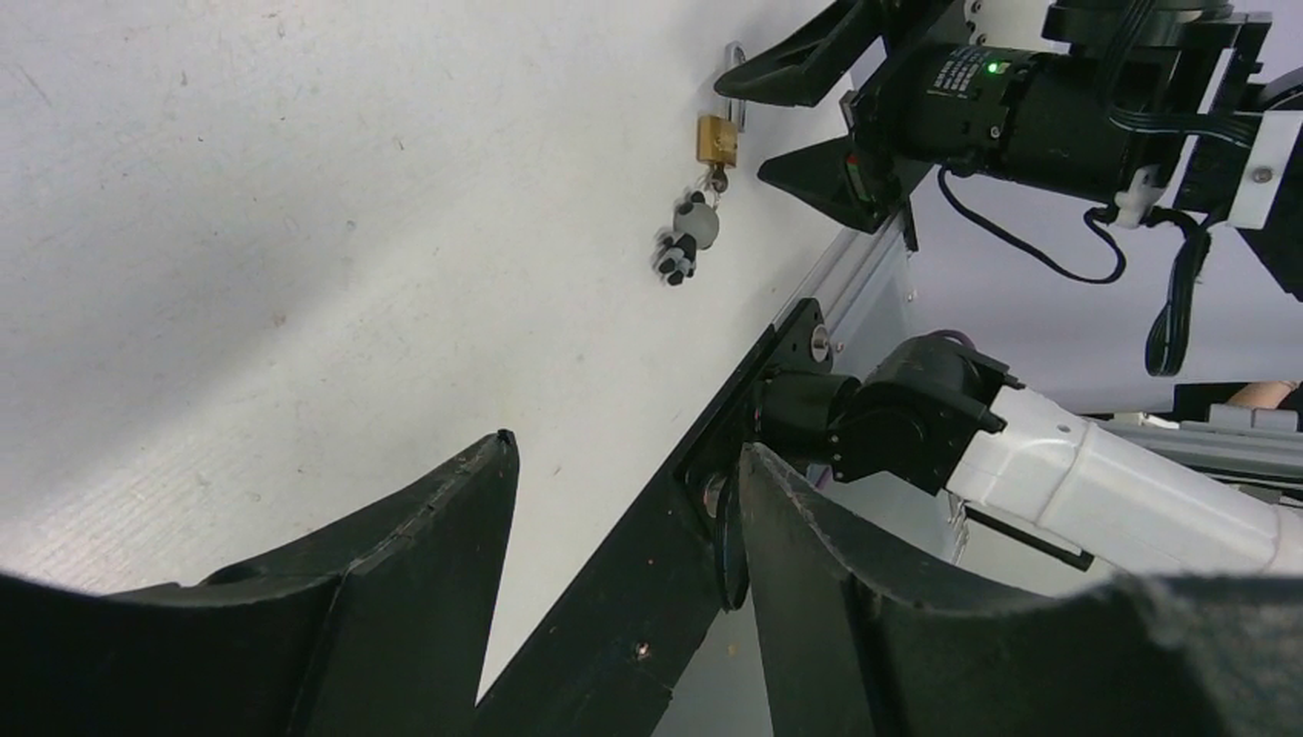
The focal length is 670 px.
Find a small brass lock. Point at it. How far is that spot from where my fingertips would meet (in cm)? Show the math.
Where the fingertips would meet: pixel (624, 452), depth ≈ 14.9 cm
Small brass lock: pixel (716, 129), depth ≈ 39.9 cm
Ahead = object depth − fingertip depth = 39.9 − 14.9 = 25.0 cm
Right of the fingertips ≈ 4.7 cm
Down from the fingertips ≈ -16.6 cm
Total distance = √(ahead² + right² + down²) = √(25.0² + 4.7² + (-16.6)²) = 30.4 cm
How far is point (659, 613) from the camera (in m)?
0.407
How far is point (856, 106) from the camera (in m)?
0.317
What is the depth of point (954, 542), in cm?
90.4
